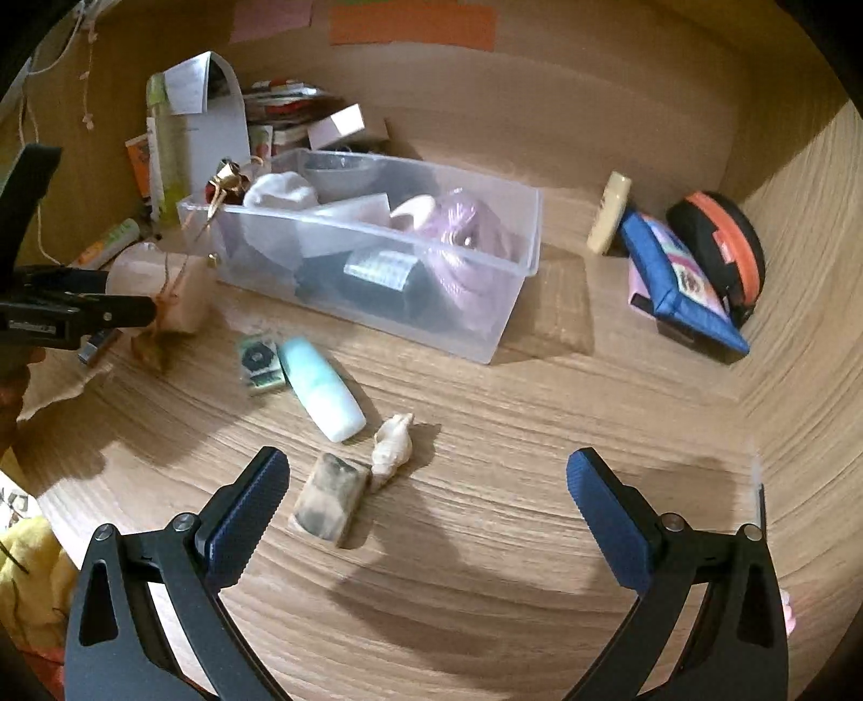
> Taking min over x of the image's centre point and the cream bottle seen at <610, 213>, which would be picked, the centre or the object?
The centre
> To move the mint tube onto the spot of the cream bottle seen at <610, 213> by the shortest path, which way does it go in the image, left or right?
Right
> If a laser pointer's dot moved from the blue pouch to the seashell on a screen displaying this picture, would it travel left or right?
Left
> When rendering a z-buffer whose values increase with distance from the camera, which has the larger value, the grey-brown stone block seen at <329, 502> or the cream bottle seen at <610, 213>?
The cream bottle
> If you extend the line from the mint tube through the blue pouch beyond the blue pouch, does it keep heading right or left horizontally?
Right
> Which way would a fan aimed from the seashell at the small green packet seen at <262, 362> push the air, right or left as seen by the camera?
Left
